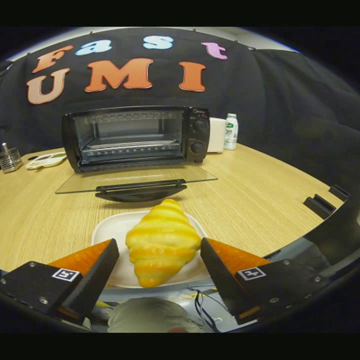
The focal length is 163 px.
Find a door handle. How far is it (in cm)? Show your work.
Position in the image: (141, 190)
Opposite edges: (96, 196), (185, 188)
Apparent size = √((185 − 96)² + (196 − 188)²) = 89 px
True size ≈ 15.0 cm
Distance from the camera = focal length × true size ÷ apparent size = 163 × 15.0 ÷ 89 = 27.5 cm
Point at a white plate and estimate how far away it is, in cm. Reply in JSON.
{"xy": [109, 231], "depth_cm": 21.1}
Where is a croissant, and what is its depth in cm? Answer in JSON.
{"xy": [162, 242], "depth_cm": 12.8}
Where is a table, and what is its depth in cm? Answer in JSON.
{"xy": [36, 209], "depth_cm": 25.2}
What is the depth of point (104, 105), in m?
0.757
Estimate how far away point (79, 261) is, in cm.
9.7
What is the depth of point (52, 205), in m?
0.270
